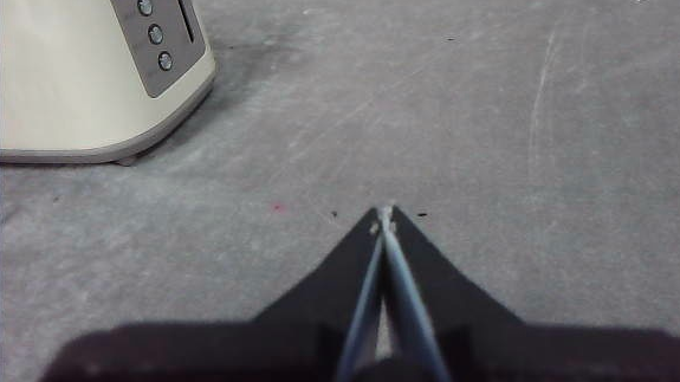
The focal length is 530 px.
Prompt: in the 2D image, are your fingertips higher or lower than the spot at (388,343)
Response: higher

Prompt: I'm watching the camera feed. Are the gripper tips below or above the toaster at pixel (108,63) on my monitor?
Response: below

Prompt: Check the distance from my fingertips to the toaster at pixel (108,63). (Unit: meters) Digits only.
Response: 0.290

